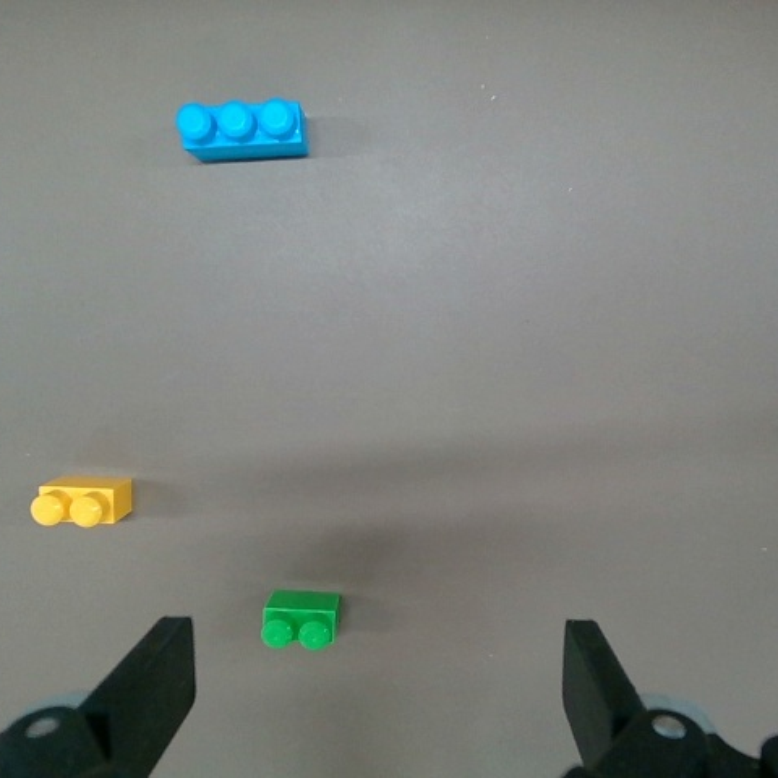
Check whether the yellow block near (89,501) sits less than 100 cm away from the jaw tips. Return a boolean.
true
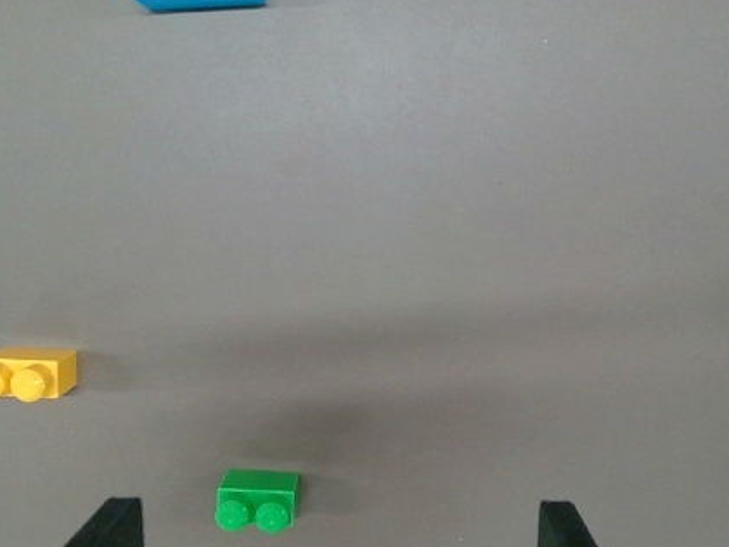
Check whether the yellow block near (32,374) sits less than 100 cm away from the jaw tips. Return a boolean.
true
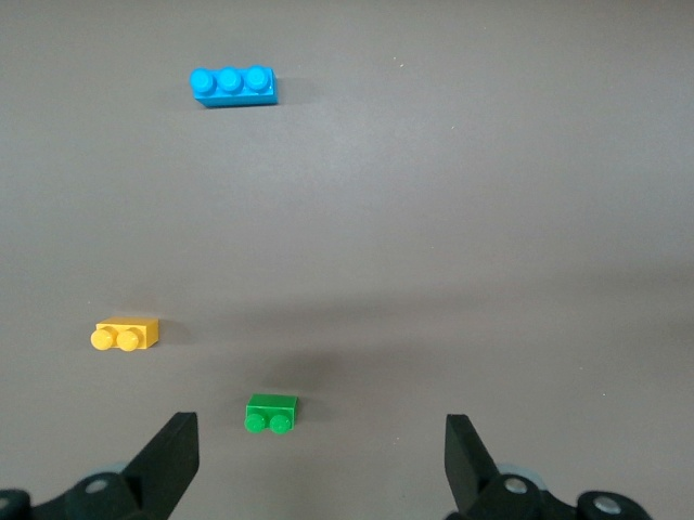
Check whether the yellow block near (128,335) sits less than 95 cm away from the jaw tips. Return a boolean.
true
